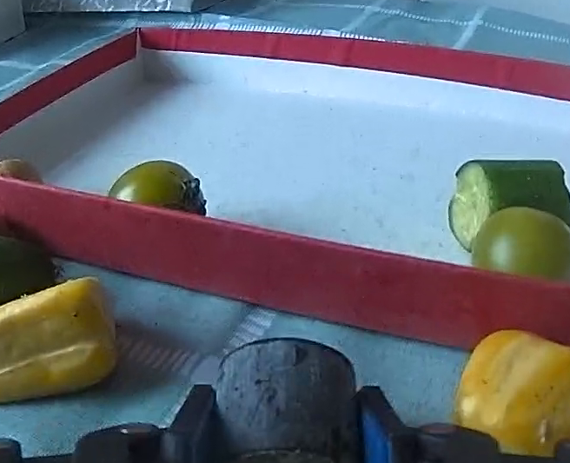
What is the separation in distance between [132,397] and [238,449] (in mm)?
71

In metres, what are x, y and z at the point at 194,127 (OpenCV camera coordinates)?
(-0.046, -0.053, 0.323)

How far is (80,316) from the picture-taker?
0.558 feet

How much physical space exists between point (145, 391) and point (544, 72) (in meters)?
0.253

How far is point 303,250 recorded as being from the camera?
183 mm

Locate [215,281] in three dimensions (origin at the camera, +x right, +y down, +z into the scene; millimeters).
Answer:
(-22, 16, 205)

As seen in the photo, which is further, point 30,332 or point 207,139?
point 207,139

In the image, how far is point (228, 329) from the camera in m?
0.200

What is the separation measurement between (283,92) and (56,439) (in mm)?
243

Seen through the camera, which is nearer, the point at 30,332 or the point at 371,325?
the point at 30,332

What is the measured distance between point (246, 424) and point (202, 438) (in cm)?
1.3

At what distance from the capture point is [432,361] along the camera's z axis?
0.185 metres

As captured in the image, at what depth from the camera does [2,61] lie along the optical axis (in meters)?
0.452

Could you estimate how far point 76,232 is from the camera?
0.217m

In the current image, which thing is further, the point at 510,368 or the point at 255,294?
the point at 255,294

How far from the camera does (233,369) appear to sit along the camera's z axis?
12.7 centimetres

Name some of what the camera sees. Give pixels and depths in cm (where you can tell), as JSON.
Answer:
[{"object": "red tray", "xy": [396, 290], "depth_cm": 18.0}, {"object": "small reddish fruit", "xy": [11, 168]}]

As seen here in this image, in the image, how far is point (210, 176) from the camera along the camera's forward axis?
28.1 centimetres
